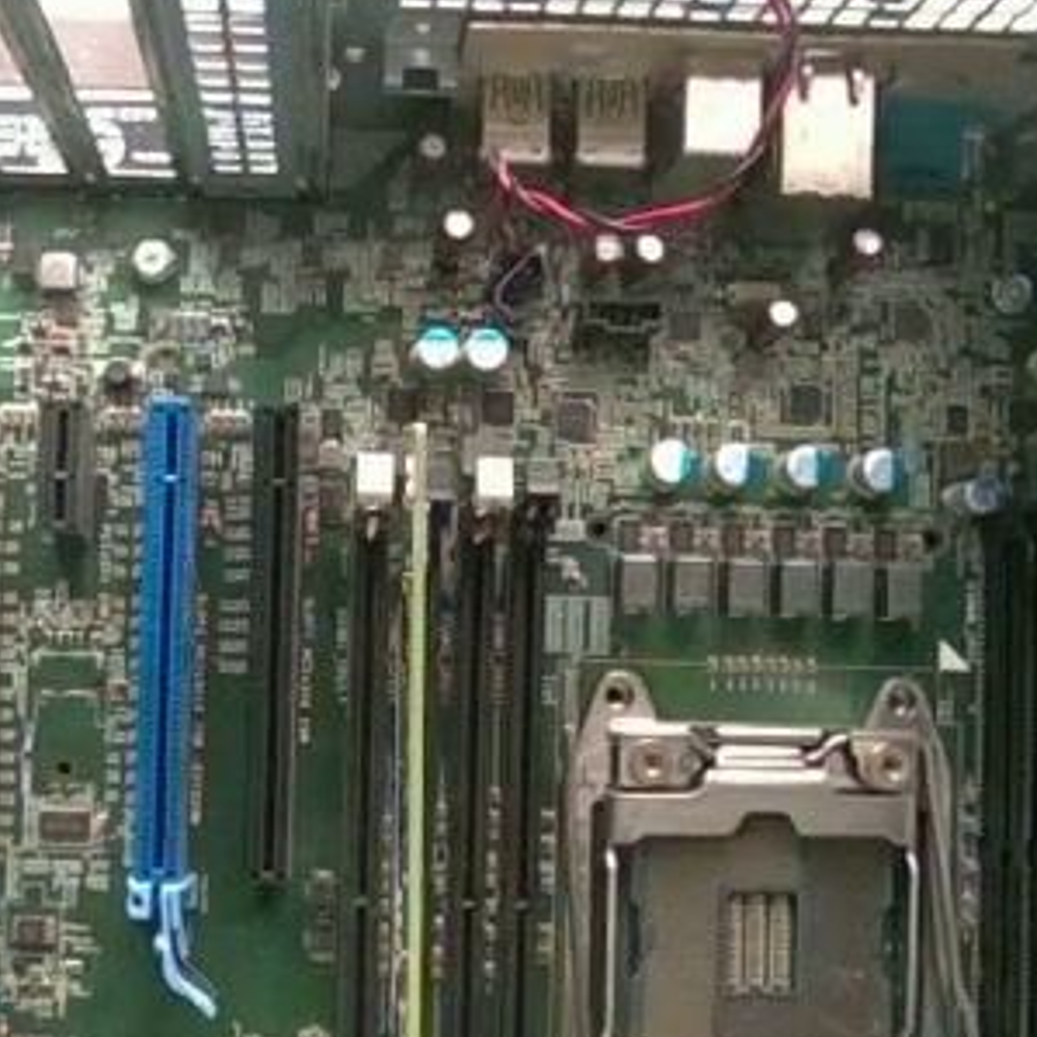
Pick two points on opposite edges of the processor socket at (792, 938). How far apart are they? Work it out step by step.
True span ≈ 7.0 cm
Edge pixels: (563, 938), (924, 938)
Span in the image = 924 - 563 = 361 px
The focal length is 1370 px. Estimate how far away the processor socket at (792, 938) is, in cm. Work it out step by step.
Distance from the camera = focal length × true span / span in the image = 1370 × 7.0 / 361 = 26.6 cm
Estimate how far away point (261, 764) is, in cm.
26.0
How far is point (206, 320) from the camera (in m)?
0.267
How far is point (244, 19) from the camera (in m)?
0.194
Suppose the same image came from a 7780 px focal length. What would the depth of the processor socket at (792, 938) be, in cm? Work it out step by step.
Distance from the camera = focal length × true span / span in the image = 7780 × 7.0 / 361 = 150.9 cm
